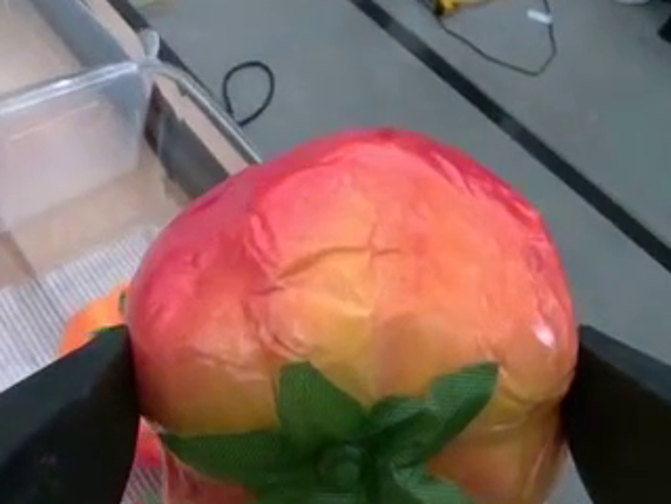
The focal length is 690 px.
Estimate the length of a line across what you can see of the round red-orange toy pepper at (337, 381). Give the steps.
Actual span ≈ 5.9 cm
Endpoints: (157, 427), (574, 321)
Span in the image = √((574 - 157)² + (427 - 321)²) = 430 px
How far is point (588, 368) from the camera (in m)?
0.095
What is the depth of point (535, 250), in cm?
9.5
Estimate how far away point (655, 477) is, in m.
0.081
